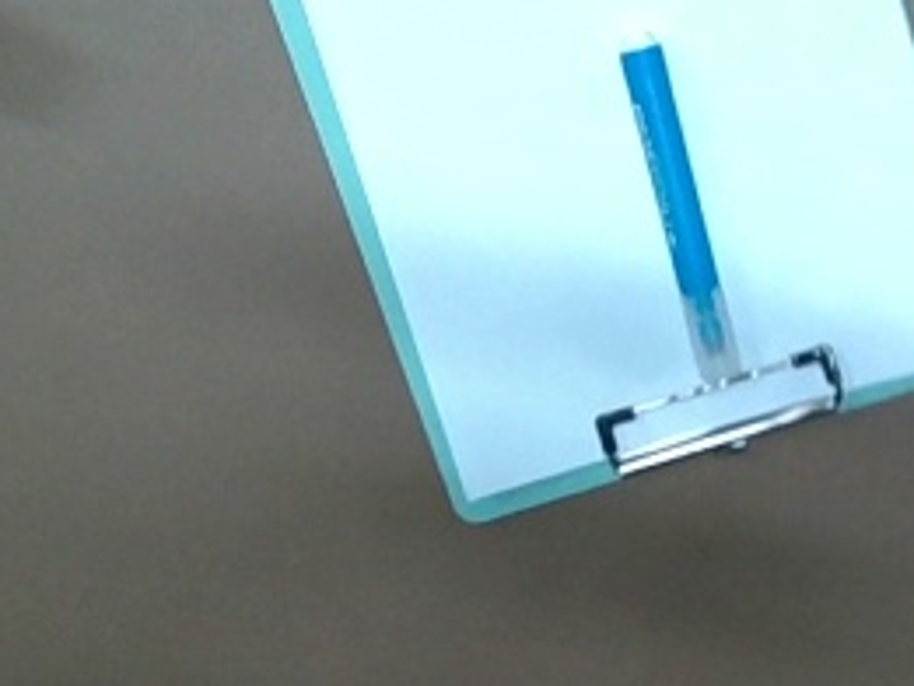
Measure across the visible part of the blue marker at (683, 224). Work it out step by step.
Real size ≈ 13.3 cm
Endpoints: (637, 37), (722, 380)
Apparent size = √((722 − 637)² + (380 − 37)²) = 353 px
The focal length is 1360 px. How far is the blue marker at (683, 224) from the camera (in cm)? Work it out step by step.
Depth = focal length × real size / apparent size = 1360 × 13.3 / 353 = 51.2 cm
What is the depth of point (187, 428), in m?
0.54
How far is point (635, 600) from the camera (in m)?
0.54
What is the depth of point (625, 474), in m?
0.53
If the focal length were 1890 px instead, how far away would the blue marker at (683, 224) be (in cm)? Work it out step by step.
Depth = focal length × real size / apparent size = 1890 × 13.3 / 353 = 71.2 cm
